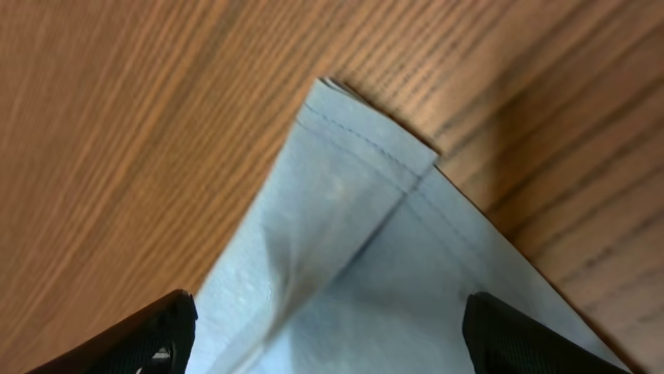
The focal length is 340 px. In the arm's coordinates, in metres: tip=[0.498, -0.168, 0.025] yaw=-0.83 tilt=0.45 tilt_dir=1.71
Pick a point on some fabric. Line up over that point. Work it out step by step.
Fabric: pixel (360, 255)
Spot straight below the gripper: (357, 271)
Gap right in the picture ≈ 0.001 m
Gap up in the picture ≈ 0.006 m
Picture right, in the arm's axes = (cos(yaw), sin(yaw)) = (cos(-0.83), sin(-0.83)) = (0.675, -0.738)
Picture up, in the arm's axes = (-sin(yaw), cos(yaw)) = (0.738, 0.675)
Move = gap right * picture right + gap up * picture up = 0.001 * (0.675, -0.738) + 0.006 * (0.738, 0.675) = (0.005, 0.003) m
New position = tip + move = (0.498, -0.168) + (0.005, 0.003) = (0.503, -0.165) m
Length of the move = sqrt(0.005^2 + 0.003^2) = 0.006 m
Lined up to begin with (within 0.02 m)? 0.006 < 0.02, so yes
